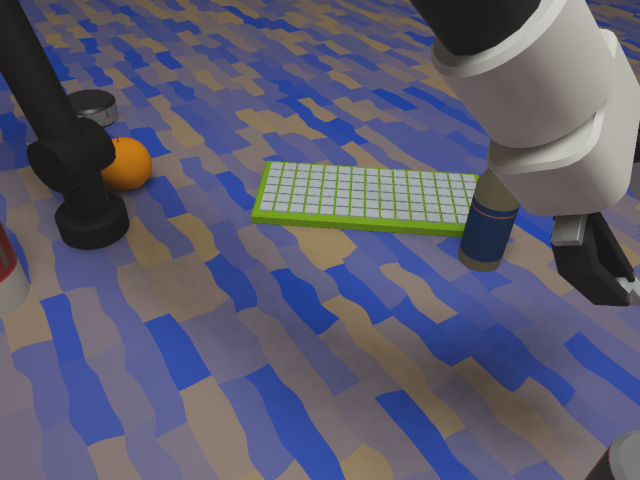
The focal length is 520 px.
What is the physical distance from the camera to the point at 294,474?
0.416 metres

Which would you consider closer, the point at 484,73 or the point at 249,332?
the point at 484,73

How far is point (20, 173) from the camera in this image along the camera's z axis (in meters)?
0.729

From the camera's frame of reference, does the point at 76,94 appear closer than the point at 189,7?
Yes

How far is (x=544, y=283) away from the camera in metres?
0.592

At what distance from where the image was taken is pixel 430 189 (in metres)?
0.699

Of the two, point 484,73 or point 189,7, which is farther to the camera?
point 189,7

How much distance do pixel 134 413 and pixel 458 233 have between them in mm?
413

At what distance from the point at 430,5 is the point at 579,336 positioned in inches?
17.36

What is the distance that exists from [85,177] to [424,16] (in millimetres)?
456

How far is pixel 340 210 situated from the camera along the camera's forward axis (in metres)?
0.657

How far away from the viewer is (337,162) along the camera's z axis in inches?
30.55

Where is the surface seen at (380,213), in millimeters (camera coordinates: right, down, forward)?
(76, -33, 660)

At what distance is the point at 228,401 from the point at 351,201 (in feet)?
1.011

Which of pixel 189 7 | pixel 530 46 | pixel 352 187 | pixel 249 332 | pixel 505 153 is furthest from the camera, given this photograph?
pixel 189 7

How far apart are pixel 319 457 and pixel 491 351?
0.202 metres

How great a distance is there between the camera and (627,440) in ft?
0.989

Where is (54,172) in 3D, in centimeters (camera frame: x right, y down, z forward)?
(-27.7, -7.0, 54.7)

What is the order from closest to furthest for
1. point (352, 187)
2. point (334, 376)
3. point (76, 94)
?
point (334, 376)
point (352, 187)
point (76, 94)

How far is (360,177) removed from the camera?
716 mm

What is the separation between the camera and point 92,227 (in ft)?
1.942

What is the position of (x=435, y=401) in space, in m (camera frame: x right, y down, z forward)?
(0.104, 0.145, 0.471)

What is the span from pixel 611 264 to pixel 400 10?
121.8 cm
